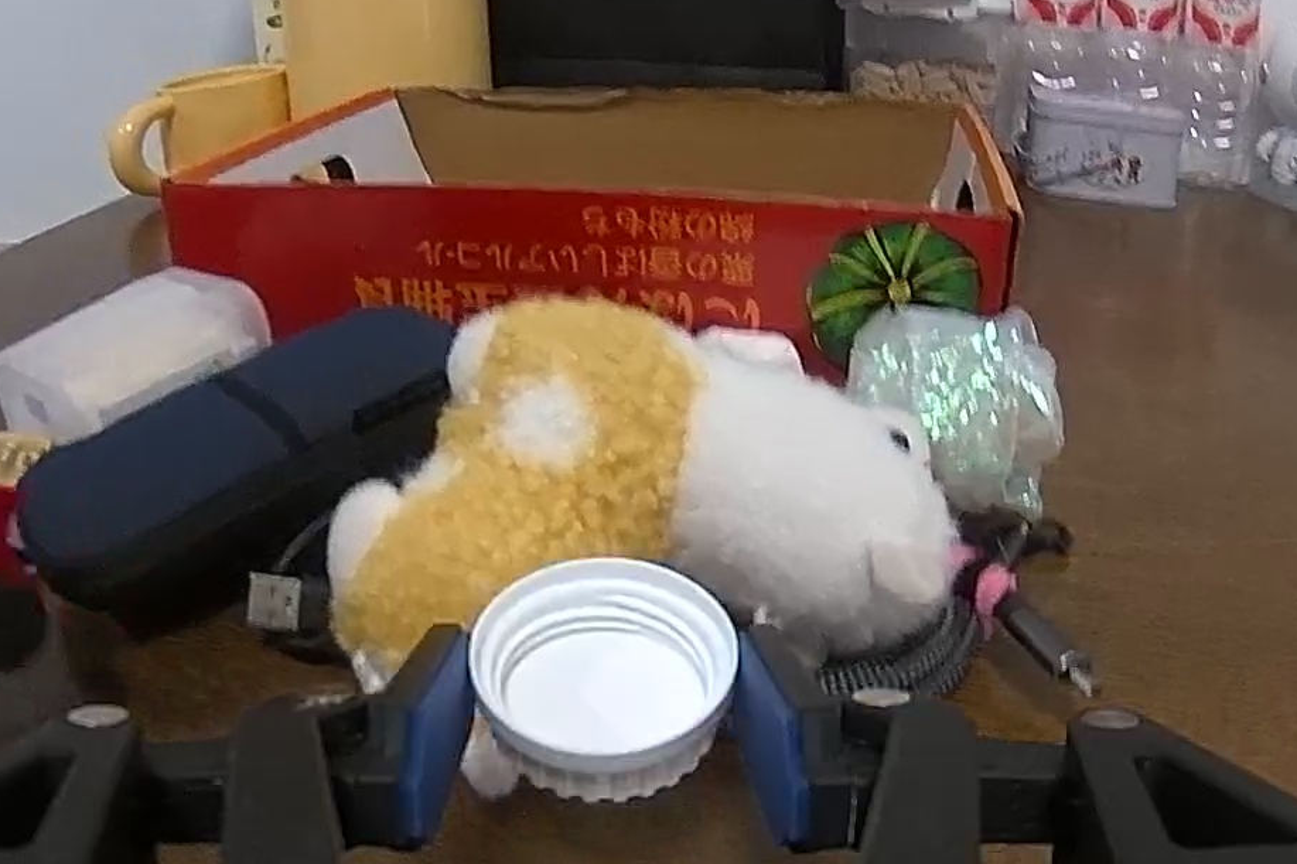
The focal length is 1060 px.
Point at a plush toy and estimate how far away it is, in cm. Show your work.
Pixel: (590, 432)
Edges: (342, 500), (923, 460)
Size in the image = √((923 − 342)² + (500 − 460)²) = 582 px
True size ≈ 12.5 cm
Distance from the camera = focal length × true size / size in the image = 1060 × 12.5 / 582 = 22.8 cm
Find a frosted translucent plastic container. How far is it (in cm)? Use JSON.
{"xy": [143, 342], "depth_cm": 32.3}
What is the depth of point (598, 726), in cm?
12.6
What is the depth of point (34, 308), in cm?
48.8
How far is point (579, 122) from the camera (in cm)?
57.7
